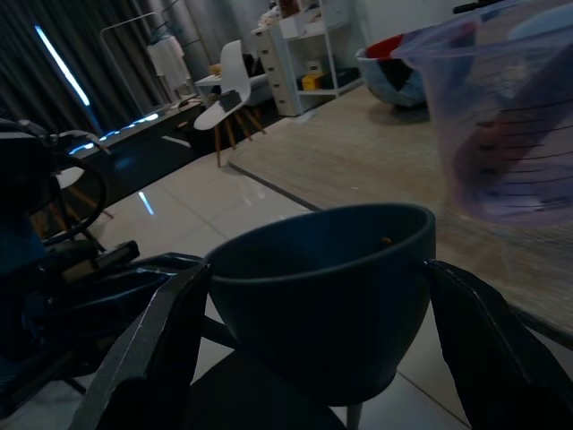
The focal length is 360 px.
A string stretched from point column 363, row 269 to point column 306, row 247 would measure 0.06 meters.
In this photo, of point column 363, row 269 and point column 124, row 343, the more distant one is point column 363, row 269.
A string stretched from point column 124, row 343 to point column 481, row 335 would measure 0.07 meters.
